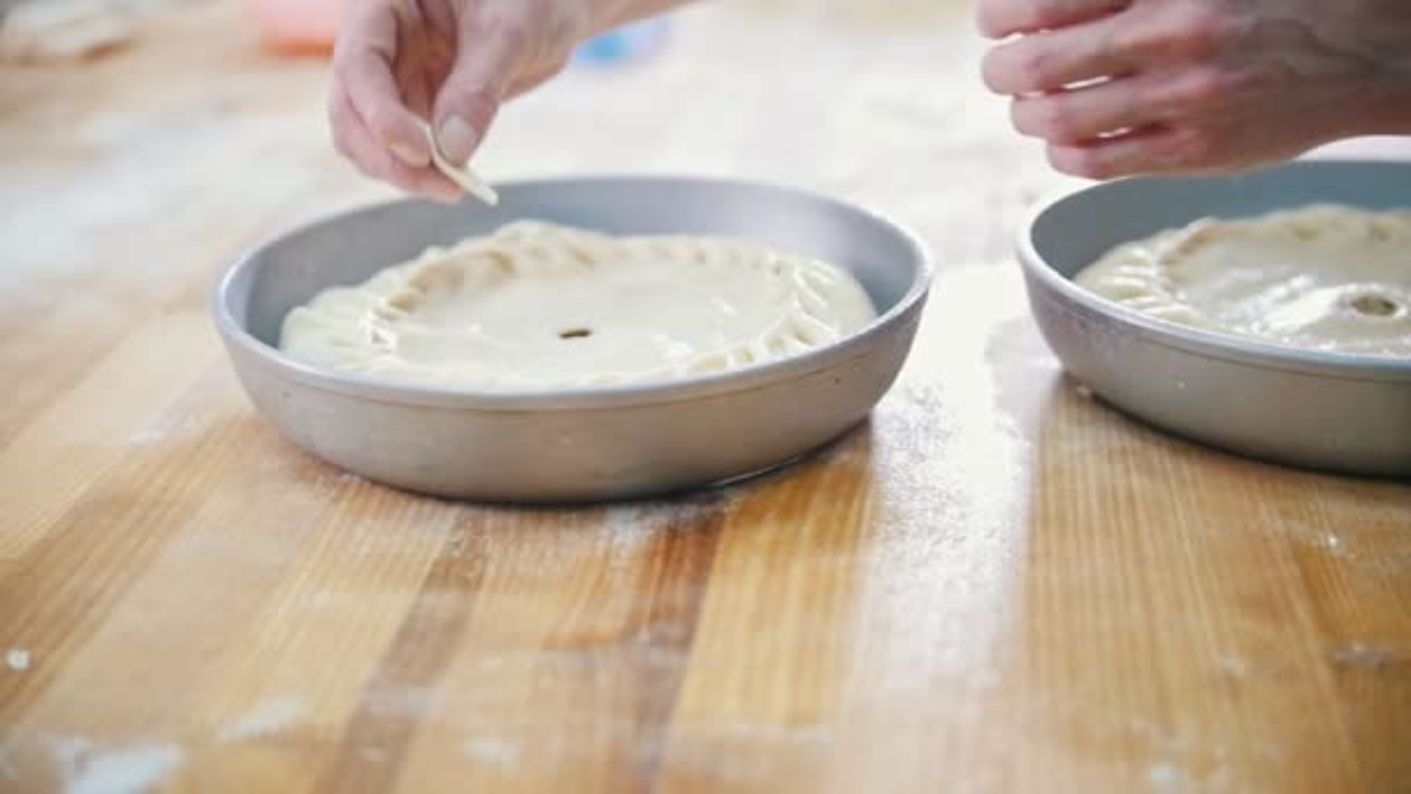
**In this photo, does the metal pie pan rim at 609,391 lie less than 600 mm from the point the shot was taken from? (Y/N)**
N

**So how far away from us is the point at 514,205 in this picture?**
about 1002 mm

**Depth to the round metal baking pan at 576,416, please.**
about 763 mm

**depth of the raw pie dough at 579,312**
about 914 mm

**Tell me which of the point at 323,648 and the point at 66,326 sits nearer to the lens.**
the point at 323,648

